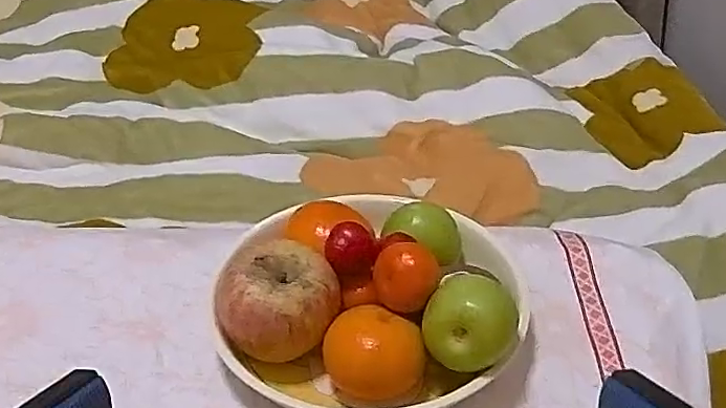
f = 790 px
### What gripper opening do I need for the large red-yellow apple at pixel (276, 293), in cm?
6.8 cm

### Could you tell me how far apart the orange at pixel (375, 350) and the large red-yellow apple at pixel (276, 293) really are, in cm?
6.4 cm

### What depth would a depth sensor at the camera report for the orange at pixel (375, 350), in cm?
42.5 cm

